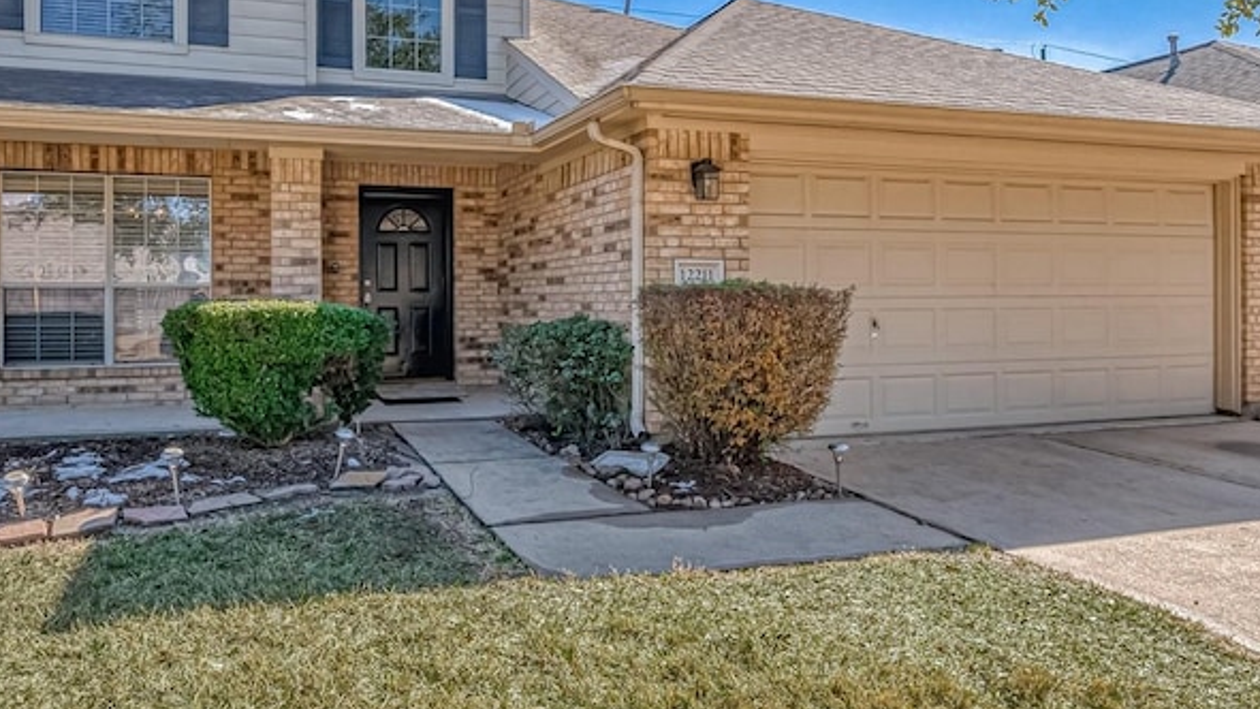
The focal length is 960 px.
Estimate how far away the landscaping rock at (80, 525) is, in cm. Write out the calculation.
Endpoints: (49, 529), (119, 516)
True size: about 37.4 cm
Apparent size = sqrt((119 - 49)^2 + (529 - 516)^2) = 71 px
Depth = focal length * true size / apparent size = 960 * 37.4 / 71 = 505.7 cm
